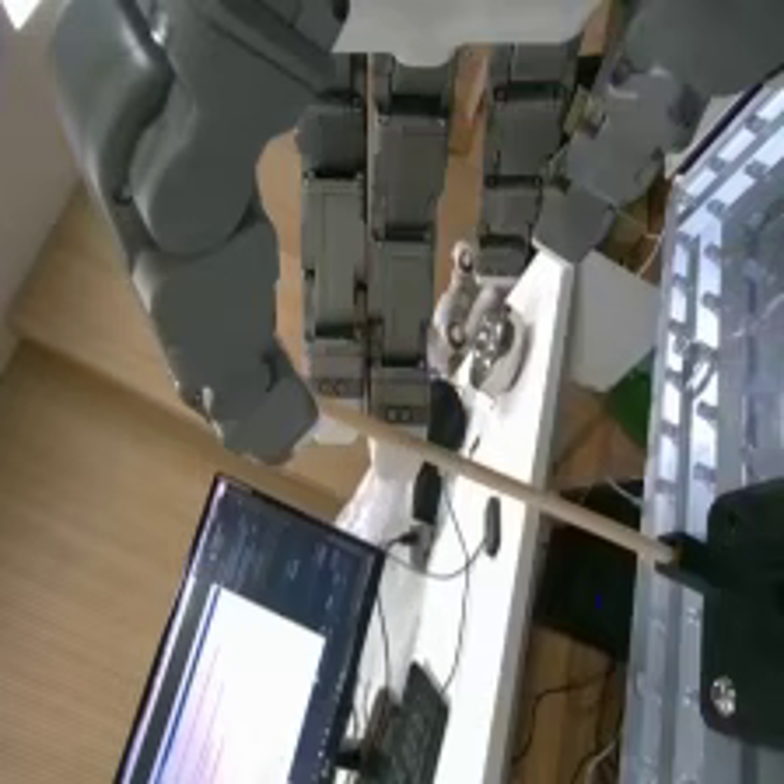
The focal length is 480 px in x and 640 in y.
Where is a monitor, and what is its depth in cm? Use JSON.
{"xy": [253, 673], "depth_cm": 79.6}
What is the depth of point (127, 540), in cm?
229.0
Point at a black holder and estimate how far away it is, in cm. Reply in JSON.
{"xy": [740, 568], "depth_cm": 16.3}
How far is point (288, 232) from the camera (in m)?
2.803
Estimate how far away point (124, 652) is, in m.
2.205
